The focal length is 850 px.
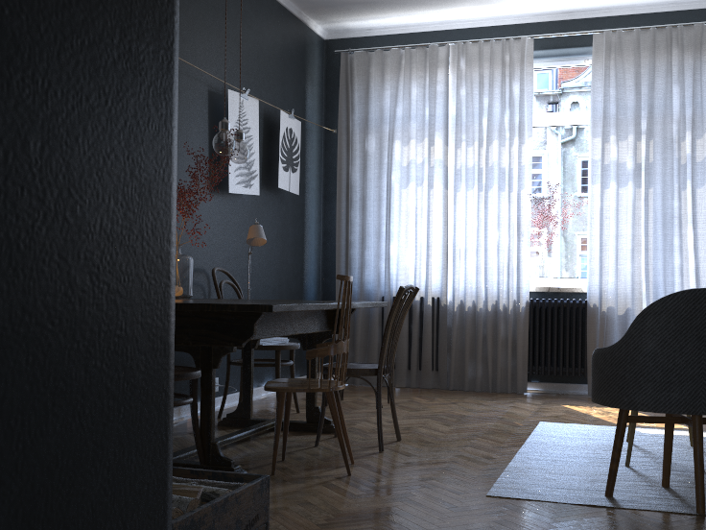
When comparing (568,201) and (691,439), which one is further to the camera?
(568,201)

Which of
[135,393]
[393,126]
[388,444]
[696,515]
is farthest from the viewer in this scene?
[393,126]

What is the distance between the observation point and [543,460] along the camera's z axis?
12.9ft

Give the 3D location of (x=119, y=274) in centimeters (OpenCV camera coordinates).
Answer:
(-37, 1, 134)

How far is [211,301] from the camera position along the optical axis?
4043 millimetres

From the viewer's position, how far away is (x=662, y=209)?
20.7 feet

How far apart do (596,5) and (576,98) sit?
73 centimetres

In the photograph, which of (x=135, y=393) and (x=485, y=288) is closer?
(x=135, y=393)

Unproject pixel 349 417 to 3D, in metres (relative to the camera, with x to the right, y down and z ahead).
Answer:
(-0.02, 0.94, 5.24)

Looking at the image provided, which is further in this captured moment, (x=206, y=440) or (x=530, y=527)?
(x=206, y=440)

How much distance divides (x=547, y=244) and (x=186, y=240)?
300cm

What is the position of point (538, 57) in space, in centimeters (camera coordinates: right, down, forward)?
(152, -170, 702)

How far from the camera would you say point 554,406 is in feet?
19.3

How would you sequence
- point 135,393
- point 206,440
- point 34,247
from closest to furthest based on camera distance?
point 34,247
point 135,393
point 206,440

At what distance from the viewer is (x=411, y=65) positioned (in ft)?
23.0

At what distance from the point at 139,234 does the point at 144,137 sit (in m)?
0.16

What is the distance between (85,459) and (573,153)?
6.20 meters

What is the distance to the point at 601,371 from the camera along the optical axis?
10.7 ft

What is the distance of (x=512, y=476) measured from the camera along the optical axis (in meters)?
3.58

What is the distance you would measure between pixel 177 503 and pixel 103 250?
0.67 metres

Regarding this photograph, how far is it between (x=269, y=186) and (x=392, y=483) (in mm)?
3309

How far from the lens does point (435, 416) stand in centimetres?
534

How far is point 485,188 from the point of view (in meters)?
6.70
